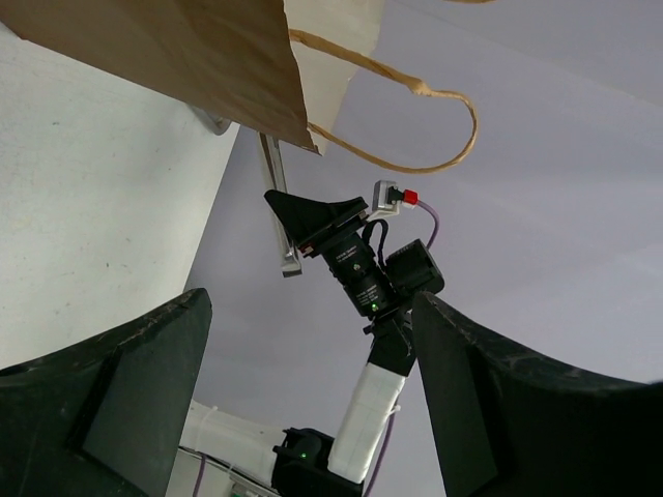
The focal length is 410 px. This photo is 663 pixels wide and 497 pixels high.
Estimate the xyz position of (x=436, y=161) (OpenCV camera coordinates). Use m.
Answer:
(0.214, -0.173, 0.768)

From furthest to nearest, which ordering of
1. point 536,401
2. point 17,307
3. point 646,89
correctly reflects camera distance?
point 646,89, point 17,307, point 536,401

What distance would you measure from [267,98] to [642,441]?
0.686ft

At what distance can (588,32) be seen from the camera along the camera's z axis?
2.093ft

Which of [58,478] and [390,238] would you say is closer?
[58,478]

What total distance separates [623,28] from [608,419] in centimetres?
79.0

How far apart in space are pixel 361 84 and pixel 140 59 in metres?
0.590

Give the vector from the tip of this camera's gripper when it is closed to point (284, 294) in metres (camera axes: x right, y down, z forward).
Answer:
(-0.079, 0.074, 0.730)

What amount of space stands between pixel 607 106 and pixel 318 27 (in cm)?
64.0

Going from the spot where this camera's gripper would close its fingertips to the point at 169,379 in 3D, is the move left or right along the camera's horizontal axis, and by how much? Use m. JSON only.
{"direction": "left", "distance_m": 0.036}

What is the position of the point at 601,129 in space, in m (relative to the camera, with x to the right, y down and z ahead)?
(0.485, -0.214, 0.702)

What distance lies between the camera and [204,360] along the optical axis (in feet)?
3.144

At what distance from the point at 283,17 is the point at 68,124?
1.209 ft

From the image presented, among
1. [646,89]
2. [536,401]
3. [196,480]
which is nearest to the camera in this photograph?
[536,401]

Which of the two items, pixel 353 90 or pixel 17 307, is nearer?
pixel 17 307

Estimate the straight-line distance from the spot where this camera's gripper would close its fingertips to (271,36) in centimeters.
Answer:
10.0

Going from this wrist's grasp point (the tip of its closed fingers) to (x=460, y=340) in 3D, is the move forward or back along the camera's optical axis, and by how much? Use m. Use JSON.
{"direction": "back", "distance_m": 0.052}

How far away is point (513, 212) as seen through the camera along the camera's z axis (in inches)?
29.85

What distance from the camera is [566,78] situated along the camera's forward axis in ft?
2.289

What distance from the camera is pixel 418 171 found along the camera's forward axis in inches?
29.99

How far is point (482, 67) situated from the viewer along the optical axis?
722 mm

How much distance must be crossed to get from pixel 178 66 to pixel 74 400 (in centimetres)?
20.7

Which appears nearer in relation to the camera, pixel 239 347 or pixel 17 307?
pixel 17 307

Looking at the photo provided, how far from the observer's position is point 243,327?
0.917m

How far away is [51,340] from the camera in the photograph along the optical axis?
0.533 meters

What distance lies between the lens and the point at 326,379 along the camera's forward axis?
2.953 ft

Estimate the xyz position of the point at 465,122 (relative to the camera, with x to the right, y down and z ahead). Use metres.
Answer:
(0.261, -0.239, 0.745)
